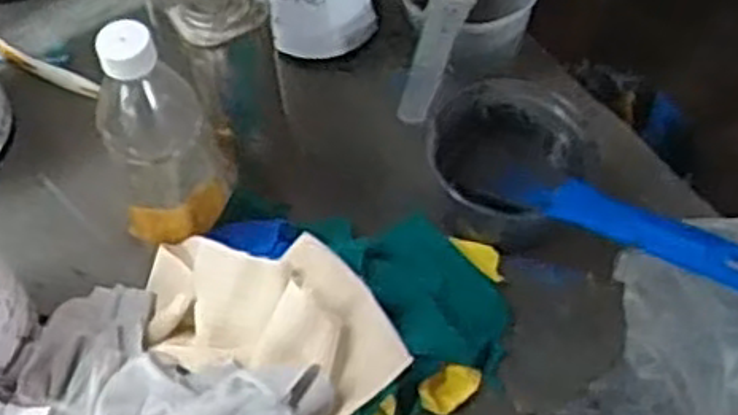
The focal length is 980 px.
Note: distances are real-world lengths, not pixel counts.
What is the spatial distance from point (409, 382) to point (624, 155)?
237mm

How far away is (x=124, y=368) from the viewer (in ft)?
1.977

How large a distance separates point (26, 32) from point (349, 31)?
271 millimetres

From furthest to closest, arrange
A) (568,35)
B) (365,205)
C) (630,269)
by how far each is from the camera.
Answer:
1. (568,35)
2. (365,205)
3. (630,269)

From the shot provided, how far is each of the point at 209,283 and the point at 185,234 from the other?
44mm

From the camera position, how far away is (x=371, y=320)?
613mm

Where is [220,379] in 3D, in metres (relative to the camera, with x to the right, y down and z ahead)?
(-0.090, 0.103, 0.597)

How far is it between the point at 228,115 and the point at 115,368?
17.9 centimetres

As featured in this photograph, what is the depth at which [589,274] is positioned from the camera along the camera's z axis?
26.47 inches

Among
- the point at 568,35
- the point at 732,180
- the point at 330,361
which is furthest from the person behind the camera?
the point at 568,35

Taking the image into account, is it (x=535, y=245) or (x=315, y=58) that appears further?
(x=315, y=58)

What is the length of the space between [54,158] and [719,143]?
141.4cm

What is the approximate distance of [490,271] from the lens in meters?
0.681

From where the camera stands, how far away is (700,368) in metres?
0.588

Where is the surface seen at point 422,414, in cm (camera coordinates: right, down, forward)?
(3.4, 13.2, 63.5)

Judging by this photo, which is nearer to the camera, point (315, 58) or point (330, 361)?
point (330, 361)

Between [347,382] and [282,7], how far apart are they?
0.939 feet

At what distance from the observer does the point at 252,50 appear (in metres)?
0.645

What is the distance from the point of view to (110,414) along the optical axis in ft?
1.949

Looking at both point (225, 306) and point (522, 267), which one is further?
point (522, 267)

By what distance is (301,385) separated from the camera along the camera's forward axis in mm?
576

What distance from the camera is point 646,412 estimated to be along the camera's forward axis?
600 millimetres

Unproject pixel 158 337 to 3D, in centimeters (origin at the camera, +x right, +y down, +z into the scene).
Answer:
(-13.4, 8.3, 63.1)
